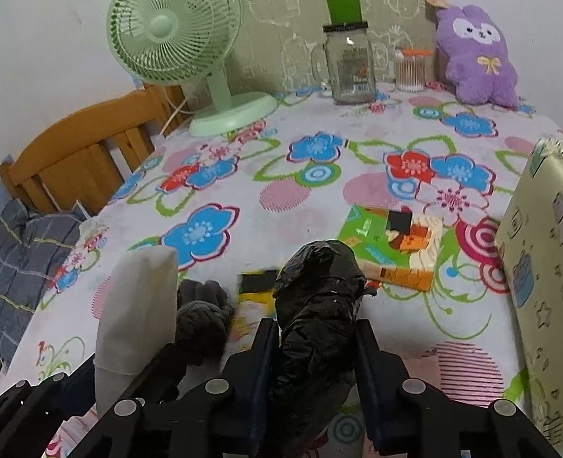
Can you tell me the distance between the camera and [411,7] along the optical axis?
43.9 cm

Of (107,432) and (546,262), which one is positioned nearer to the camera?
(107,432)

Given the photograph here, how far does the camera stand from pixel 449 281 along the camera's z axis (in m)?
0.186

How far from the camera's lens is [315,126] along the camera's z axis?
0.429m

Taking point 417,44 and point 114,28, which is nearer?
point 114,28

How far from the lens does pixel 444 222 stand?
0.749 ft

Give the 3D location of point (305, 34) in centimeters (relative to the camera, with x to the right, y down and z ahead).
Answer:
(3.7, -39.5, 52.5)

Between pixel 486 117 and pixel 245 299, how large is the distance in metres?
0.432

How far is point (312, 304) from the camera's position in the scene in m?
0.109

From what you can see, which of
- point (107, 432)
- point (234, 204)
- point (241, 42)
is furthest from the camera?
point (241, 42)

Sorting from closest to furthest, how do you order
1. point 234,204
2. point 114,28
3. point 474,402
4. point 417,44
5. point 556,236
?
point 556,236, point 474,402, point 234,204, point 114,28, point 417,44

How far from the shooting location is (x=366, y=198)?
275 mm

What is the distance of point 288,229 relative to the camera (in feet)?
0.880

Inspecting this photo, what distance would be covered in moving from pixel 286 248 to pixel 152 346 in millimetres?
150

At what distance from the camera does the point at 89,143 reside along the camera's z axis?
0.730m

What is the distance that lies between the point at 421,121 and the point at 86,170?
2.987 ft

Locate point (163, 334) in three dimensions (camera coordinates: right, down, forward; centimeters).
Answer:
(-5.5, 4.7, 12.7)

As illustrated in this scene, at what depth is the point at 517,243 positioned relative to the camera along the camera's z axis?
147 millimetres

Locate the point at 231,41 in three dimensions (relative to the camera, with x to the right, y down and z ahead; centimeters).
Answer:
(-8.2, -28.1, 39.0)

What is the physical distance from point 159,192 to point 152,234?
0.097m

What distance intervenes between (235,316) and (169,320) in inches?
2.20

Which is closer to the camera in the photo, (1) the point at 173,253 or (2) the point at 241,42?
(1) the point at 173,253

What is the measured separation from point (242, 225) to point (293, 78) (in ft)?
1.465
